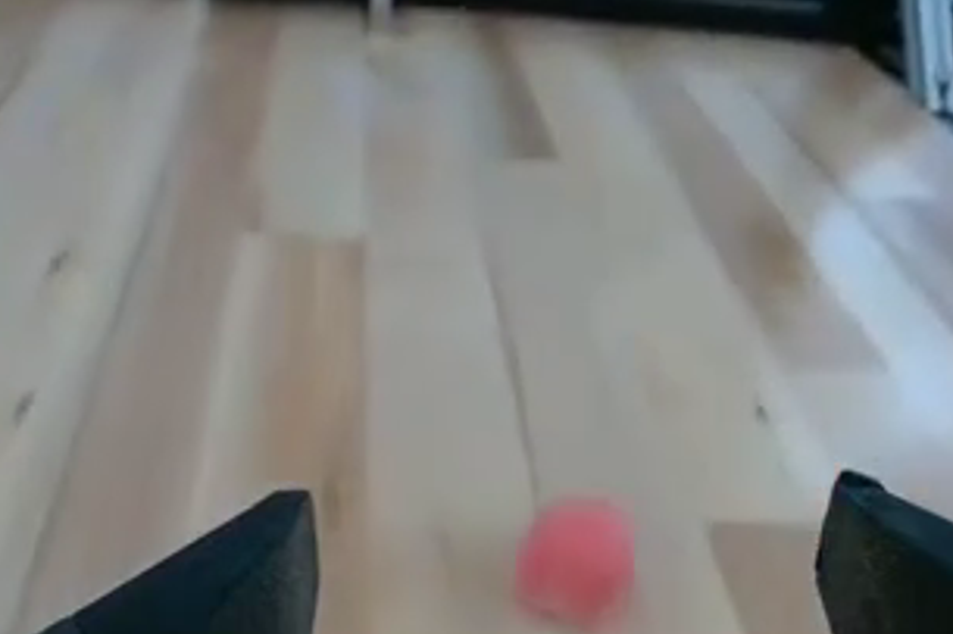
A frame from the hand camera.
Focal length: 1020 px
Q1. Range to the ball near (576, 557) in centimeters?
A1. 23.2

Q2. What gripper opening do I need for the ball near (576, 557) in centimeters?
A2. 2.7

